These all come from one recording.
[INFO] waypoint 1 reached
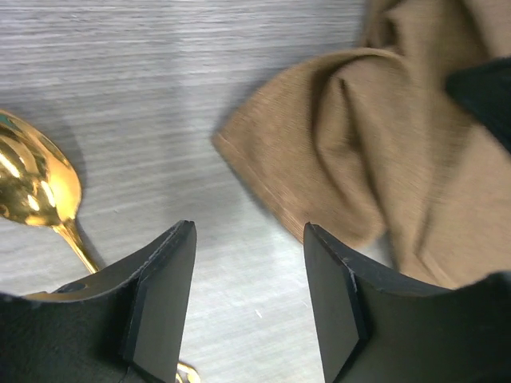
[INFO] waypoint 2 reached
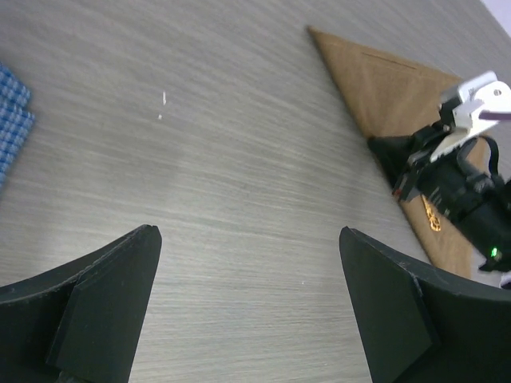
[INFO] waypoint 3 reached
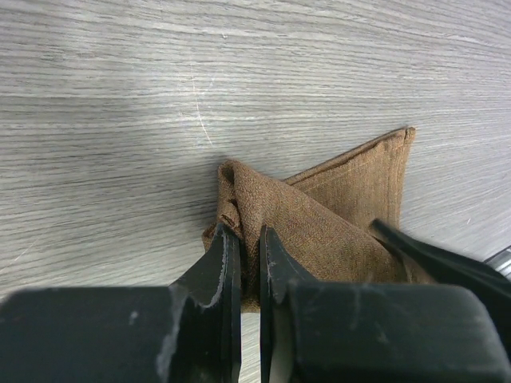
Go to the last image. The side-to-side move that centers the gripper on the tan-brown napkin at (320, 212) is 4.0 centimeters right.
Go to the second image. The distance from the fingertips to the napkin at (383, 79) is 38.1 centimeters.
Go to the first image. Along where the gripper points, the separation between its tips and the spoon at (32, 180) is 1.2 centimeters.
